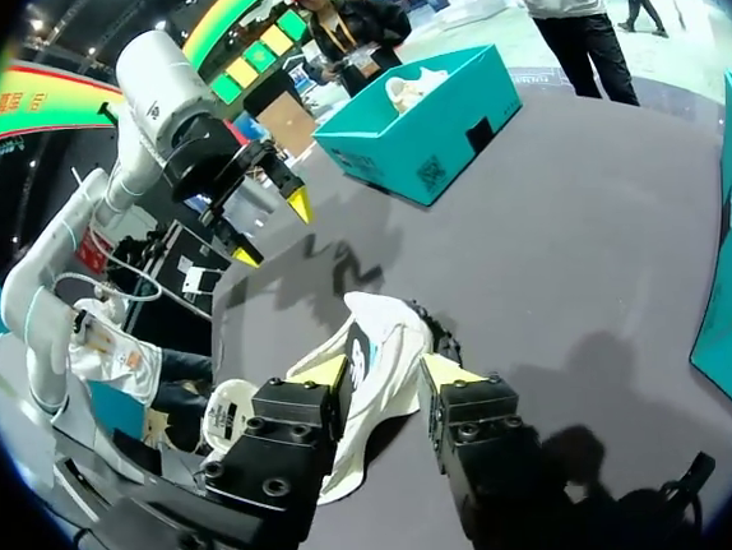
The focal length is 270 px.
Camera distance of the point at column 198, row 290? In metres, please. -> The point at column 198, row 290 appears at a camera distance of 1.927 metres.
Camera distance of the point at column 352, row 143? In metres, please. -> The point at column 352, row 143 appears at a camera distance of 0.407 metres.
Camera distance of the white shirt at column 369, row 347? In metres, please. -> The white shirt at column 369, row 347 appears at a camera distance of 0.220 metres.
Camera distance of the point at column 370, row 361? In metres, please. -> The point at column 370, row 361 appears at a camera distance of 0.215 metres.
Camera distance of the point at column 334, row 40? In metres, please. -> The point at column 334, row 40 appears at a camera distance of 0.993 metres.
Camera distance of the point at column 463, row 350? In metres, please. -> The point at column 463, row 350 appears at a camera distance of 0.252 metres.
